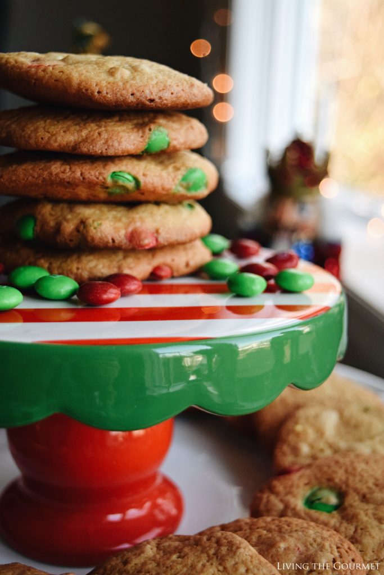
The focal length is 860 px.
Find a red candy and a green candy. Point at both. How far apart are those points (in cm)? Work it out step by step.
Red candy: pixel (98, 292), depth ≈ 26.1 cm
Green candy: pixel (56, 287), depth ≈ 26.7 cm
Offset in the image plane ≈ 1.3 cm
Depth offset = 26.7 − 26.1 = 0.6 cm
Total distance = √(offset in the image plane² + depth offset²) = √(1.3² + 0.6²) = 1.4 cm
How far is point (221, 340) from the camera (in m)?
0.243
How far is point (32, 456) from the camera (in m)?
0.305
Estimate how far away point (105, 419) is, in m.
0.238
